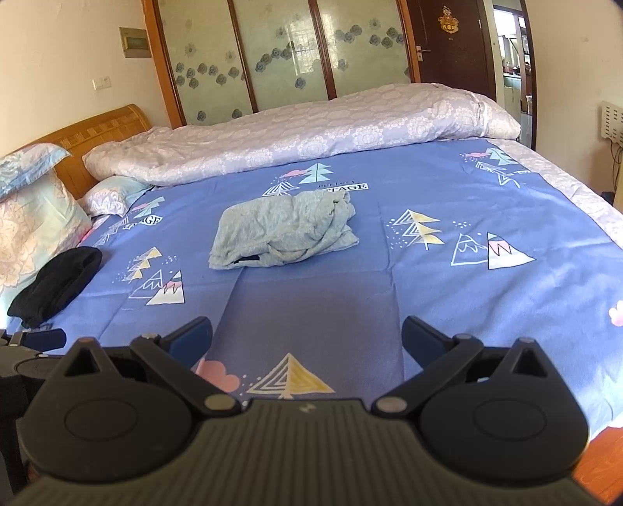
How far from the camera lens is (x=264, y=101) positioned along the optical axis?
2012 millimetres

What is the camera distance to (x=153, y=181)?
1020mm

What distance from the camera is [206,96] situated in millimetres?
2003

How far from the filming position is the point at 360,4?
4.917ft

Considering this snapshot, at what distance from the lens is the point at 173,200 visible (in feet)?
2.800

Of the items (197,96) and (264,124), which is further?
(197,96)

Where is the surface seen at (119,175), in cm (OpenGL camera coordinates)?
(-78.3, 31.6, -101.7)

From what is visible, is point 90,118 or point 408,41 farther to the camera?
point 408,41

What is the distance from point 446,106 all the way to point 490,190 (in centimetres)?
43.4

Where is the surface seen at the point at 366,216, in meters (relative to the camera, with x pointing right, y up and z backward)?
(0.115, 0.065, -0.542)

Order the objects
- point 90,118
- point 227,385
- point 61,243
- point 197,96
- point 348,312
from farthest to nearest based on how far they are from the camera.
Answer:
point 197,96
point 90,118
point 61,243
point 348,312
point 227,385

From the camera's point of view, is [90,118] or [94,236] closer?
[94,236]

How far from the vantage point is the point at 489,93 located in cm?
191.7

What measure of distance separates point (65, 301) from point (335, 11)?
2243 millimetres

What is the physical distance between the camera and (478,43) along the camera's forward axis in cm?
167.8

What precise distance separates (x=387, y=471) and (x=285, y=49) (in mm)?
2306

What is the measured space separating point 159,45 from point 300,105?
4.837 feet

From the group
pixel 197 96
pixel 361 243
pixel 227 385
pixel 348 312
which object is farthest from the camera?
pixel 197 96

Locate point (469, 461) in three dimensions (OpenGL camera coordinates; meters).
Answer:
(0.029, -0.038, -0.036)

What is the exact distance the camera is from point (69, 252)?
57.1 centimetres

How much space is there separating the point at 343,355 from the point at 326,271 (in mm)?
154

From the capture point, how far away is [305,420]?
0.170 ft

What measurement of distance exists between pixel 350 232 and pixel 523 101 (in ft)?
9.287
